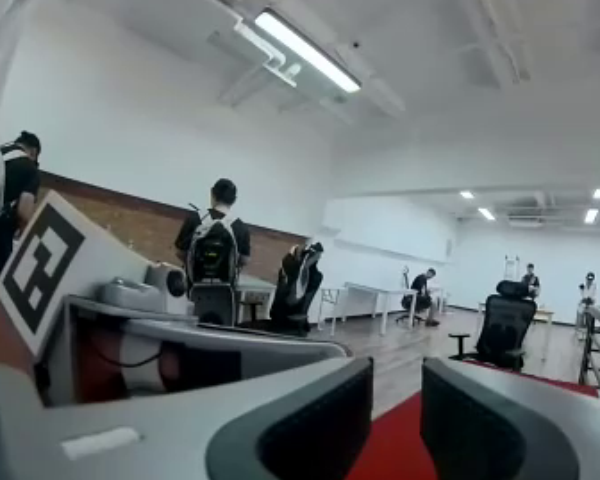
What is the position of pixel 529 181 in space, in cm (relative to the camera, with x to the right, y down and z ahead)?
(200.7, -54.1, 175.8)

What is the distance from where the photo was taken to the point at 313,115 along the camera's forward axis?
368.6 centimetres

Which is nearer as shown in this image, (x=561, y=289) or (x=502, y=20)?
(x=502, y=20)

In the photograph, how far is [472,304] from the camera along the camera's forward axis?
4.547 metres

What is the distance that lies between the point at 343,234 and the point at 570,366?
12.390 feet

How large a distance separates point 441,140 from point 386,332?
9.320 feet

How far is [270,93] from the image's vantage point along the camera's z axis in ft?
10.677

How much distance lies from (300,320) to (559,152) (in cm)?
278.5

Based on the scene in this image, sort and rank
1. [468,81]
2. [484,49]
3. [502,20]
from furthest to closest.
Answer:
[468,81], [484,49], [502,20]

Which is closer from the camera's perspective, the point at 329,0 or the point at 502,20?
the point at 502,20

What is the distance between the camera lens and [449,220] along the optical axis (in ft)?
15.996

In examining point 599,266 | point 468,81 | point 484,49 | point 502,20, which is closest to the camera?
point 502,20

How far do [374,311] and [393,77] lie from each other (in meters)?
3.836

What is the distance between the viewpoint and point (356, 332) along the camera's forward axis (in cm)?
367.4

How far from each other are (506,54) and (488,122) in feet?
2.372

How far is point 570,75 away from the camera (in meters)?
1.414

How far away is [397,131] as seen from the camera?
308.6 cm

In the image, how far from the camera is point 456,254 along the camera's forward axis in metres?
4.711

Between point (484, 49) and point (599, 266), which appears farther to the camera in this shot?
point (599, 266)

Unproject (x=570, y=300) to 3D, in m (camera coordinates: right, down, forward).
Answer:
(4.672, 1.204, 3.091)

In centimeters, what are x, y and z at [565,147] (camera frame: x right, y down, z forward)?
(225.7, -84.8, 149.4)

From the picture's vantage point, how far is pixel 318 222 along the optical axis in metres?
3.927

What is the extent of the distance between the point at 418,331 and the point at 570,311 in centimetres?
294.0
